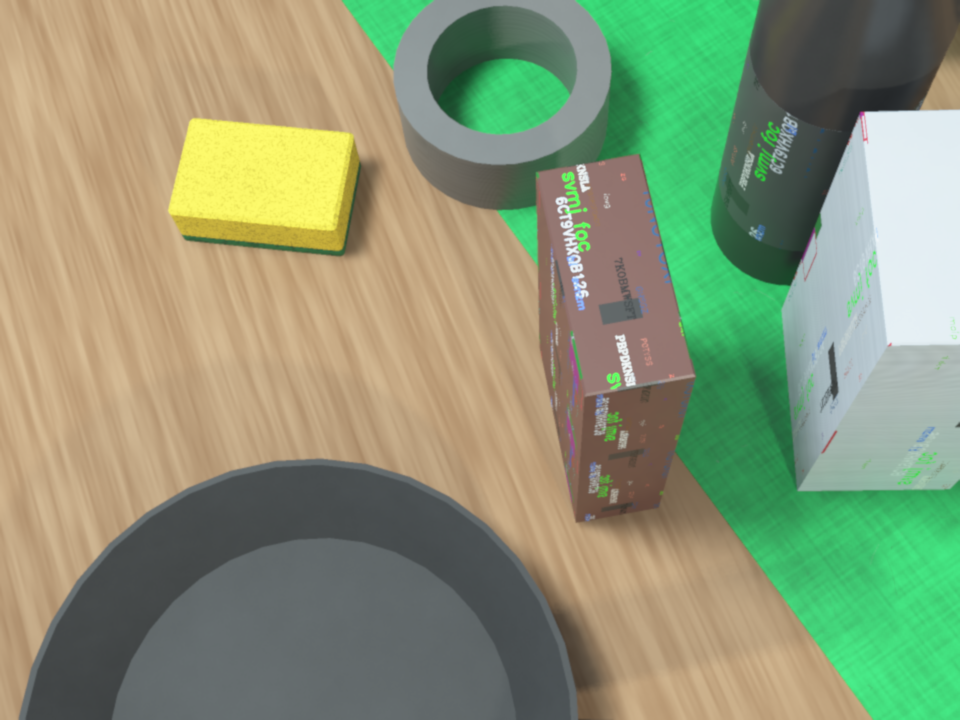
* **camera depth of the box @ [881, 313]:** 48 cm
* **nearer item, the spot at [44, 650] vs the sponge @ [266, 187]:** the spot at [44, 650]
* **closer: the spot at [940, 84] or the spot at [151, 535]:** the spot at [151, 535]
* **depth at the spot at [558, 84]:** 73 cm
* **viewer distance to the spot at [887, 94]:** 52 cm
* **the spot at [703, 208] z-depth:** 70 cm
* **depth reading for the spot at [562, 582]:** 64 cm
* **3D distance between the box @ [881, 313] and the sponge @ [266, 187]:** 33 cm
